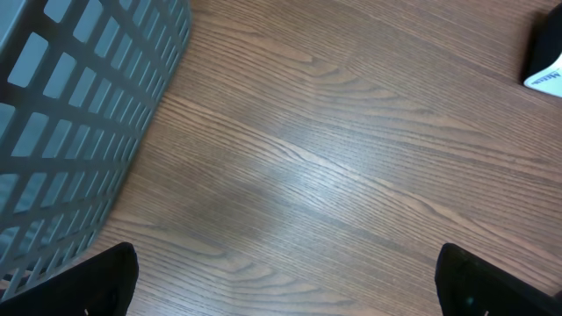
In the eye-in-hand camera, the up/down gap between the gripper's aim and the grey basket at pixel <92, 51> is 55 mm up.
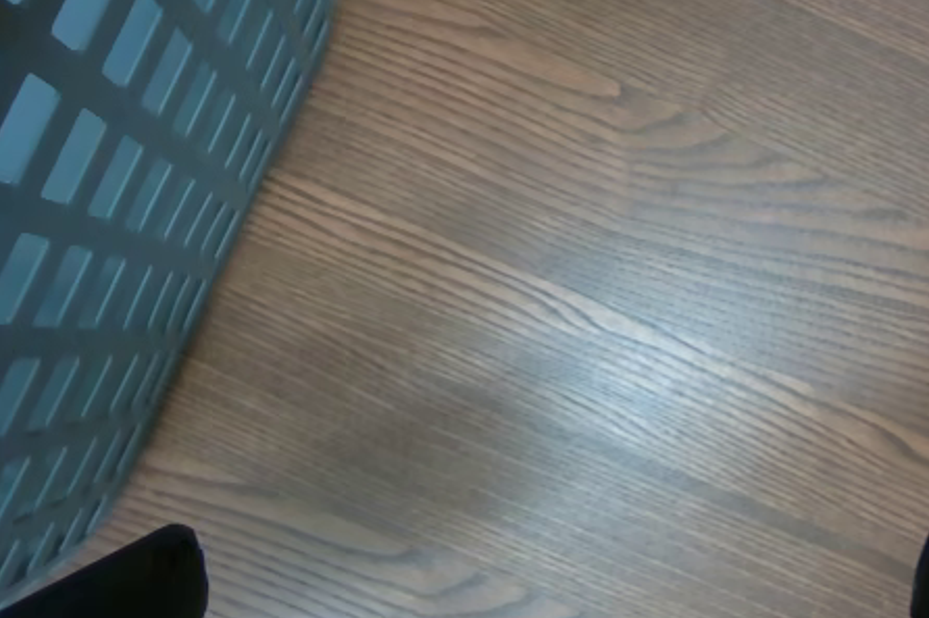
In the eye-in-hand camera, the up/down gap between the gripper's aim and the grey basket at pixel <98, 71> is 55 mm up.
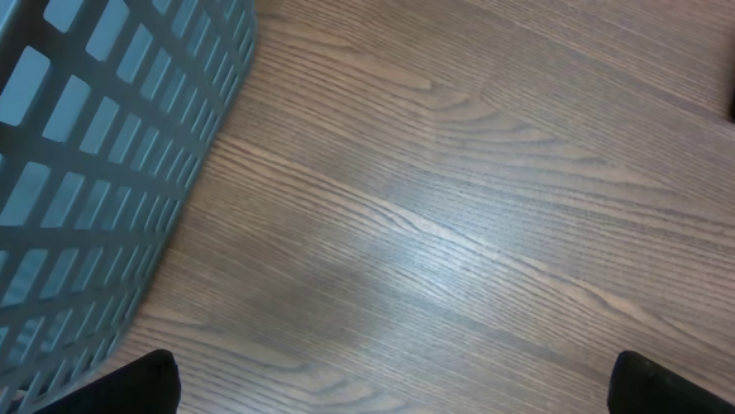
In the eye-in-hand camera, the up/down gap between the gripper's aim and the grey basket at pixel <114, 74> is 55 mm up.
